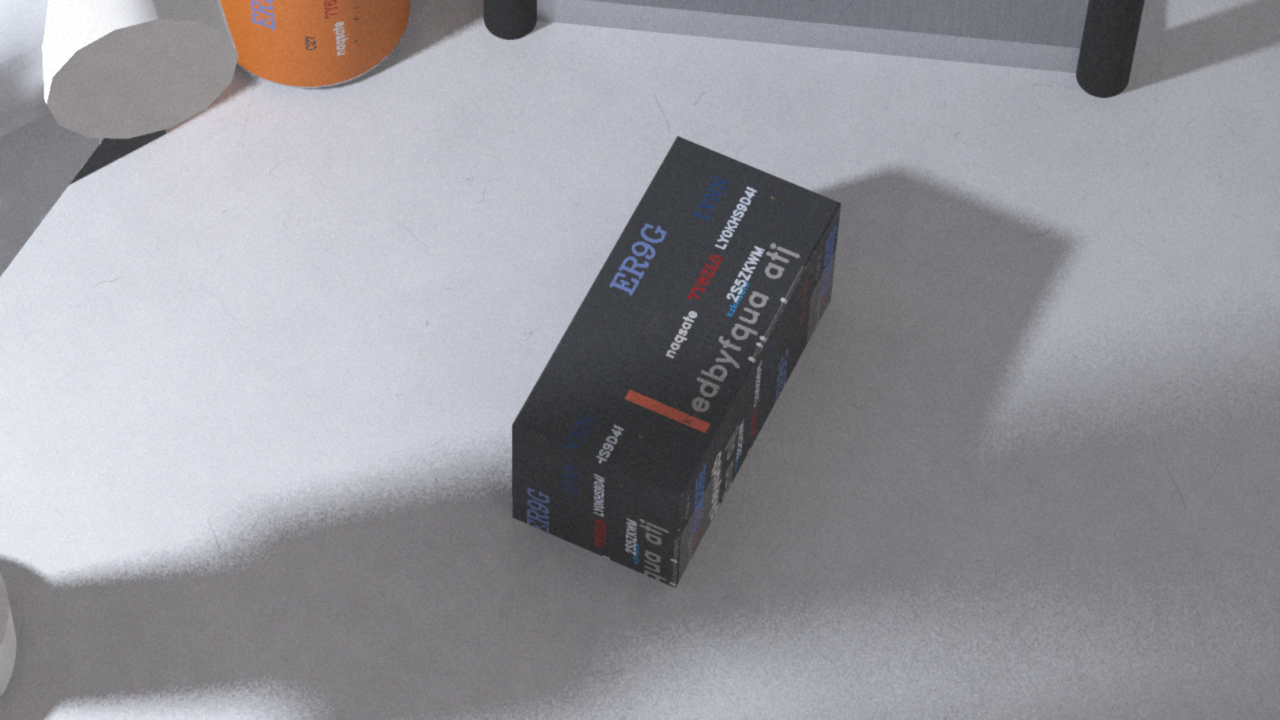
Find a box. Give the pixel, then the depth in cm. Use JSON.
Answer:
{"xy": [674, 361], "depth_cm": 156.2}

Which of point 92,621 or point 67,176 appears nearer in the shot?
point 67,176

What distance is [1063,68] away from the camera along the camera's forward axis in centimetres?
170.2

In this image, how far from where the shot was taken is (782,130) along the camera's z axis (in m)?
1.689

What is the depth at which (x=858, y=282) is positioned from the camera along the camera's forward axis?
5.434 feet

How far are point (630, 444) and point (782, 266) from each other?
0.087 metres

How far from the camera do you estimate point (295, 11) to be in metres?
1.647

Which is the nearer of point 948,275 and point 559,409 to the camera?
point 559,409

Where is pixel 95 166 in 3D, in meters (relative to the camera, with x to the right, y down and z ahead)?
(-0.196, -0.070, 1.671)

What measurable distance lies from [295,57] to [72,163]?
35.9 cm

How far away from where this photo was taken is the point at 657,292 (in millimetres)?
1575

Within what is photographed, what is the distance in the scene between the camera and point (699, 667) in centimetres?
157.6

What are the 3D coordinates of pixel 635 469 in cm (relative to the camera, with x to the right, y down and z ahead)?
(-0.1, 3.6, 154.0)

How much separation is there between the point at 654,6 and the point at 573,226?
9.1 centimetres

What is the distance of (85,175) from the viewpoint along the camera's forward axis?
5.485 feet

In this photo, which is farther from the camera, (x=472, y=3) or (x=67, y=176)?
(x=472, y=3)

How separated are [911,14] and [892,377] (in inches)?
5.74

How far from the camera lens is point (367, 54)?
66.29 inches
